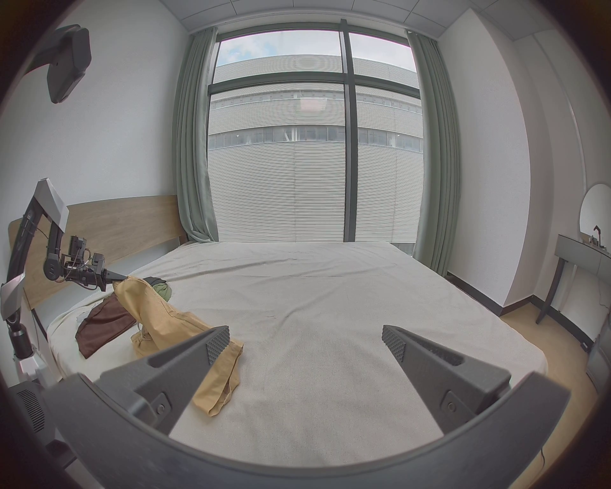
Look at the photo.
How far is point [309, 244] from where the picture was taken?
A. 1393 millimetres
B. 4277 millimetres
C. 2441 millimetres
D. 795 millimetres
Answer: A
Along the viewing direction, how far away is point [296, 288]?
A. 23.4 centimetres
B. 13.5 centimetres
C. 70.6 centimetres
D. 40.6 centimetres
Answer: C
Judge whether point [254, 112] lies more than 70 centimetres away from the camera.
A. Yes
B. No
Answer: A
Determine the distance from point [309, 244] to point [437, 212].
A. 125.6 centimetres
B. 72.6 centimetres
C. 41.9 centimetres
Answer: A
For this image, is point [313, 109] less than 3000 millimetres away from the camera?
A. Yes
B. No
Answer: A
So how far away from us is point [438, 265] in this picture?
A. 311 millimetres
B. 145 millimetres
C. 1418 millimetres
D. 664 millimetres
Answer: C
